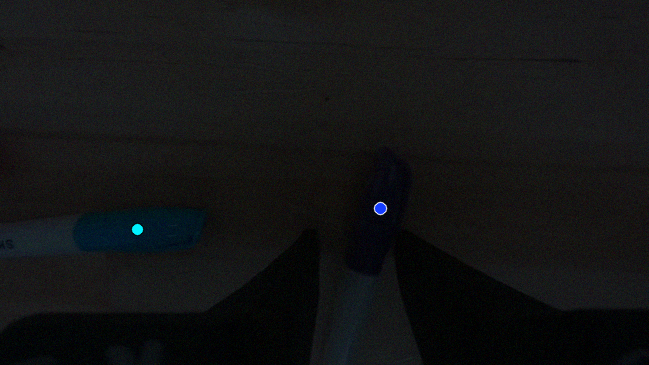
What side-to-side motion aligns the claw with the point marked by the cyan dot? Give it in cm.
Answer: 6.7 centimetres to the left
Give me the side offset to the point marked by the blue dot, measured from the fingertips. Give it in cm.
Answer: 0.6 centimetres to the right
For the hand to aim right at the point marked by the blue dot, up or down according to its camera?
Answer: Up
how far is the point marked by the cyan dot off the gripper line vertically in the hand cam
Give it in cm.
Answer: 0.9 centimetres up
